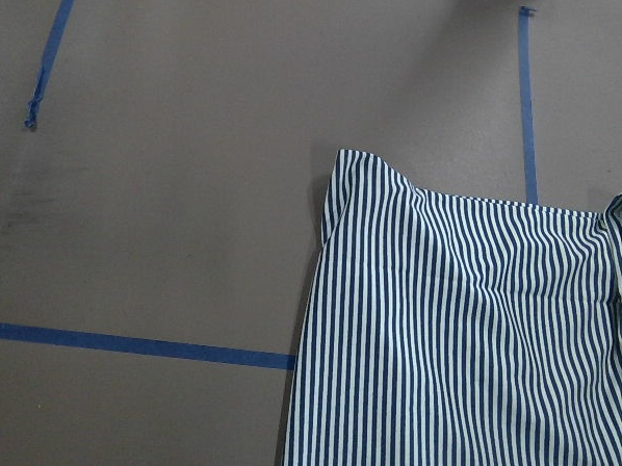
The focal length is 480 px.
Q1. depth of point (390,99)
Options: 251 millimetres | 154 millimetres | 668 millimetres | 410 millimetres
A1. 410 millimetres

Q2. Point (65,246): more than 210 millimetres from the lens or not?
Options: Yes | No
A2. Yes

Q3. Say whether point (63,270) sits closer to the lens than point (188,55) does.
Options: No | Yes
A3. Yes

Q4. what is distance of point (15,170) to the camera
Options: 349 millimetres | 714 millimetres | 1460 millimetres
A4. 349 millimetres

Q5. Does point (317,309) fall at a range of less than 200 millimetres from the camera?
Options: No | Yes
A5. No

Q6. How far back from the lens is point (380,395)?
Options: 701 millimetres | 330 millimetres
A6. 330 millimetres

